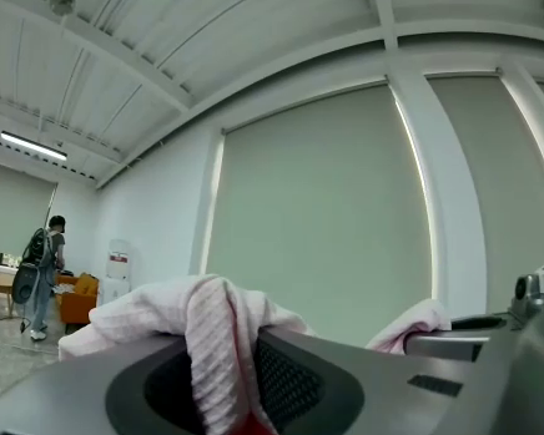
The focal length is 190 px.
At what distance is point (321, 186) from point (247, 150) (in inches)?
30.98

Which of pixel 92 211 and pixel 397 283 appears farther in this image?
pixel 92 211

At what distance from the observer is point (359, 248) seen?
1.048 meters

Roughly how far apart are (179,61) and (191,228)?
1.588 m

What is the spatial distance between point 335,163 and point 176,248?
1.412m

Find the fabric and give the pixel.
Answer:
[212, 339]

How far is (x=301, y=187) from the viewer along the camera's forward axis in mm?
1326

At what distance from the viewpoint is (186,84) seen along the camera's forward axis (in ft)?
5.315

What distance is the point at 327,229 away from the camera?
45.73 inches

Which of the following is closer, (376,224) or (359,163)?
(376,224)

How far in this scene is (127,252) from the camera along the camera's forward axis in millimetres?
1725

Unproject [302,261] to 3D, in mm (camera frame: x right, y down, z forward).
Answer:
(193, 267, 1164)

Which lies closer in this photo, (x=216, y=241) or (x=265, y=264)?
(x=265, y=264)

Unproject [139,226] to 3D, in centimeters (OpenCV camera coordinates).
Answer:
(-159.7, 8.3, 192.8)

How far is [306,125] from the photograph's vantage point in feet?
4.830

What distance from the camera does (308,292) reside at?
1087 mm

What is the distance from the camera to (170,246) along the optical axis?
5.011 ft

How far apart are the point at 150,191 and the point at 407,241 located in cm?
251.0
